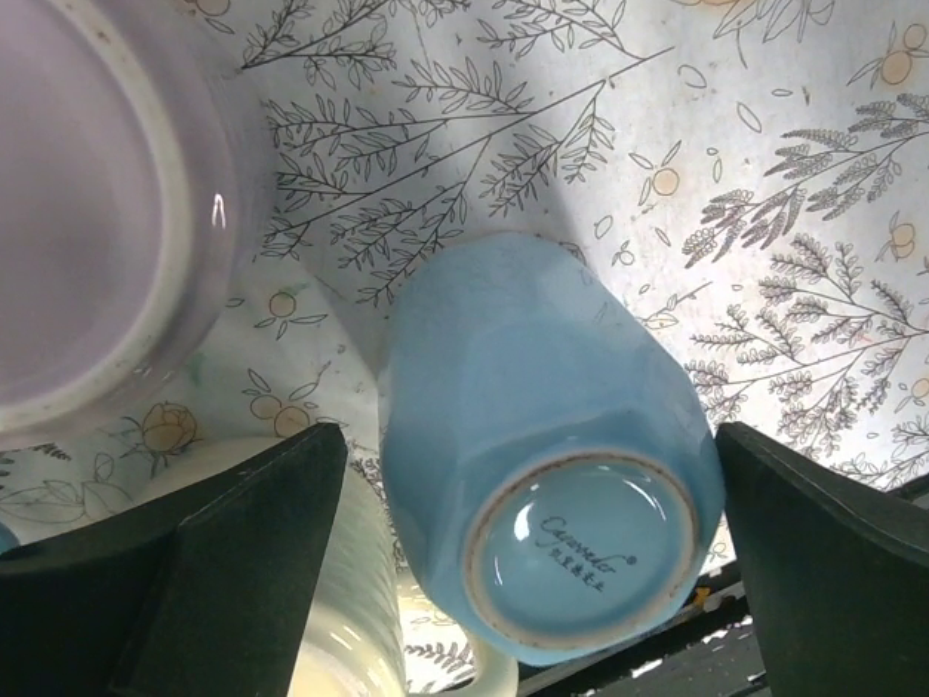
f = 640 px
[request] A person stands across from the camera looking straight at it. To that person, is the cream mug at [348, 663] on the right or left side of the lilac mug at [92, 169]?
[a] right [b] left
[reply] [b] left
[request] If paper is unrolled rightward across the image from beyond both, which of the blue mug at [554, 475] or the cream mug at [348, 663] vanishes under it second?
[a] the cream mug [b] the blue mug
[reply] [b] the blue mug
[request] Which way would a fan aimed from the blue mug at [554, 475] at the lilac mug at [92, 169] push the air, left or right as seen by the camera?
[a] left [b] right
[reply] [a] left
